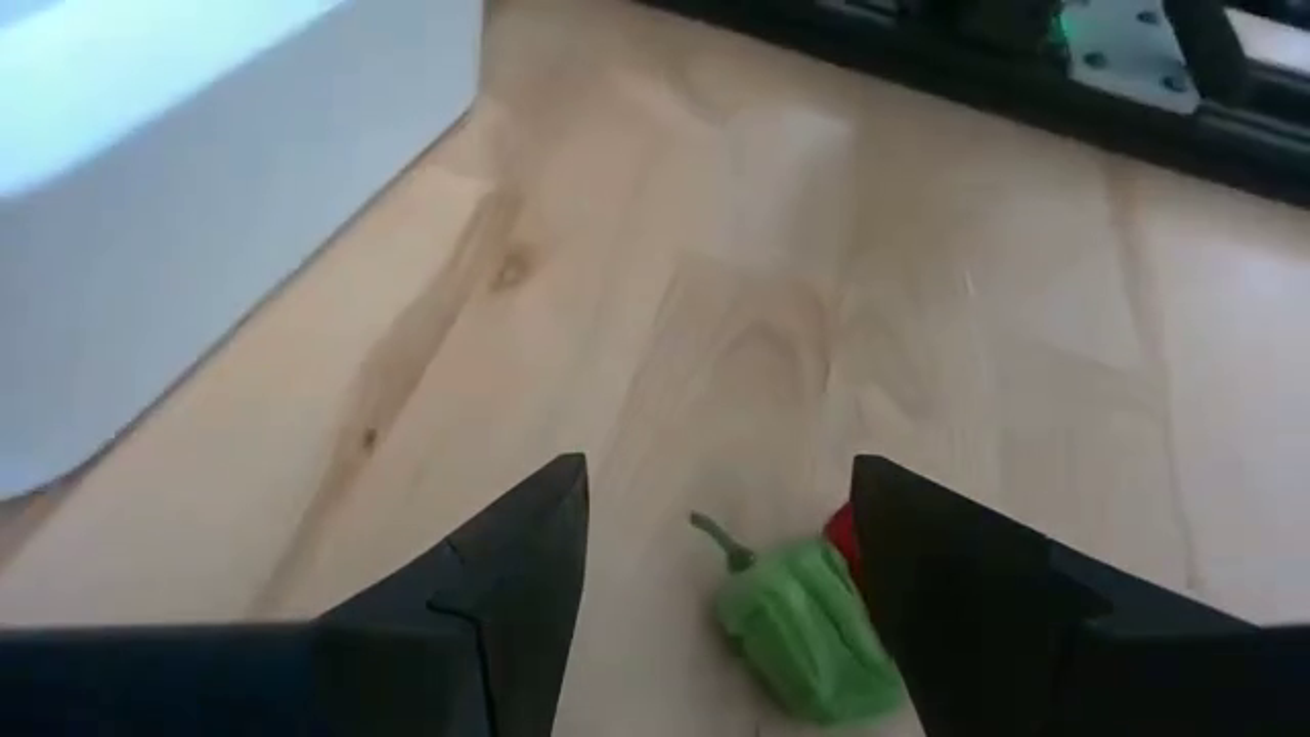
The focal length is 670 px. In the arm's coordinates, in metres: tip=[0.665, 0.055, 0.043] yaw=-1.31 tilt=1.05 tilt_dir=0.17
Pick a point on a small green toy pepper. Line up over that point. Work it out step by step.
Small green toy pepper: pixel (789, 607)
Spot straight below the gripper: (684, 571)
Offset right in the picture ≈ 0.017 m
Offset up in the picture ≈ -0.010 m
Picture right, in the arm's axes = (cos(yaw), sin(yaw)) = (cos(-1.31), sin(-1.31)) = (0.258, -0.966)
Picture up, in the arm's axes = (-sin(yaw), cos(yaw)) = (0.966, 0.258)
Move = offset right × picture right + offset up × picture up = 0.017 × (0.258, -0.966) + (-0.010) × (0.966, 0.258) = (-0.005, -0.019) m
Goal = tip + move = (0.665, 0.055) + (-0.005, -0.019) = (0.660, 0.036) m
Distance to move = √((-0.005)² + (-0.019)²) = 0.01965 m
Lined up already (within 0.02 m)? 0.01965 < 0.02, so yes
